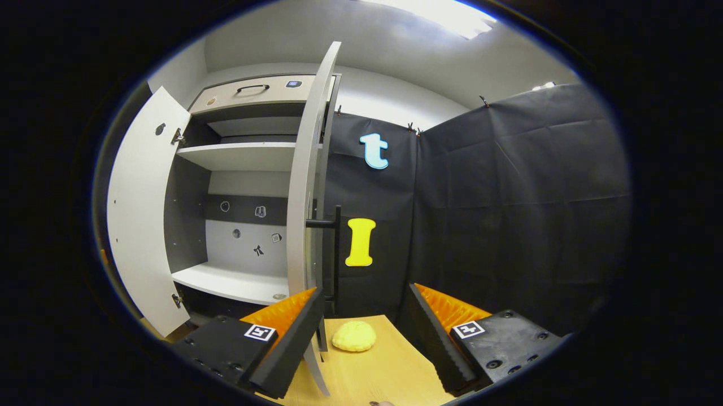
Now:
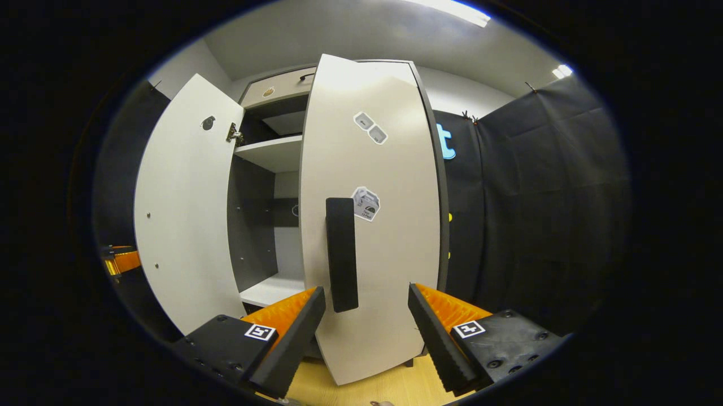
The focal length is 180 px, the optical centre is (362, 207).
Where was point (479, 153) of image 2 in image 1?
[415, 165]
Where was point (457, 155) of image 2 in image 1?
[389, 165]
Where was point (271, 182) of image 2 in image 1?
[207, 179]
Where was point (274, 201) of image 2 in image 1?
[208, 196]
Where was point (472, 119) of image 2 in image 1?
[416, 131]
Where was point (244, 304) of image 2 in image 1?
[175, 284]
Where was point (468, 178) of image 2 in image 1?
[398, 188]
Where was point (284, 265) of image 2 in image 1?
[213, 255]
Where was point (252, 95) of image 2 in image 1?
[200, 102]
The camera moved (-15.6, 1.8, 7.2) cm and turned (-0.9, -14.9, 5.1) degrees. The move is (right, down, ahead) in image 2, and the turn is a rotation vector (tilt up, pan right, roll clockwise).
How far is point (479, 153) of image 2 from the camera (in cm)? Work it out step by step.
Match in image 1: (415, 165)
Lens distortion: too large to triangulate
Depth ≈ 98.2 cm
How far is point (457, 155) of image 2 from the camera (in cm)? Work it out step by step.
Match in image 1: (389, 165)
Lens distortion: too large to triangulate
Depth ≈ 98.1 cm
